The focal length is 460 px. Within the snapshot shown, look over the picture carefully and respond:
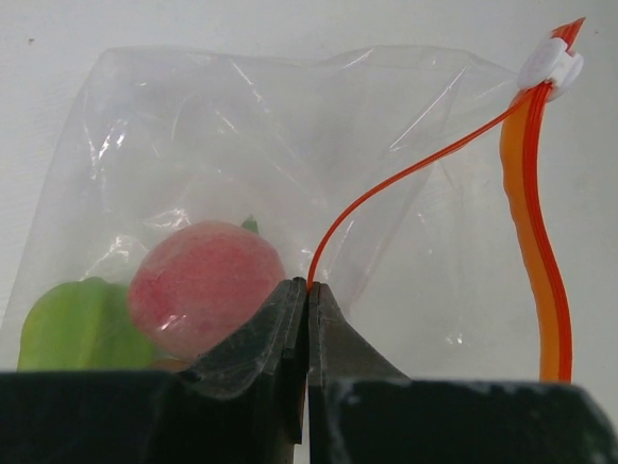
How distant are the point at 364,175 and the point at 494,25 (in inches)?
6.18

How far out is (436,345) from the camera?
11.32 inches

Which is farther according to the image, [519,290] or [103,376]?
[519,290]

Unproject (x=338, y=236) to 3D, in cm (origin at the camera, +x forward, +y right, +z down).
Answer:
(28.7, 1.9, 0.3)

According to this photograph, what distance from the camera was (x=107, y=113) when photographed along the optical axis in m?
0.28

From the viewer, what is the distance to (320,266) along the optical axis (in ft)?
0.92

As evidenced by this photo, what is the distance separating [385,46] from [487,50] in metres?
0.08

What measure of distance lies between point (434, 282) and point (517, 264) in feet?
0.20

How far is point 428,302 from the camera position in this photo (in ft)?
0.95

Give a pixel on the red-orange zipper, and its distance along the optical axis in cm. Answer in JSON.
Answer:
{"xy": [398, 175], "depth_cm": 29.9}

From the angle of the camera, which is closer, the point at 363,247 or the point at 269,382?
the point at 269,382

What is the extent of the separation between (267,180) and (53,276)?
13.1cm

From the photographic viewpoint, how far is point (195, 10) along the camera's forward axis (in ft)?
0.97

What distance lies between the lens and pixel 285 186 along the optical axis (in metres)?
0.29

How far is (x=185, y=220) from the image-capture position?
0.896 feet

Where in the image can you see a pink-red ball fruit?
[205,281]

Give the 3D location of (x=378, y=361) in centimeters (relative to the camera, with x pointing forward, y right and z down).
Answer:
(8.5, 1.3, 2.4)

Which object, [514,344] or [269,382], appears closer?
[269,382]

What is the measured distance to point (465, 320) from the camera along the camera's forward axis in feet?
0.96

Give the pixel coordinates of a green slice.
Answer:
[78, 325]

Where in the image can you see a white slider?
[551, 64]
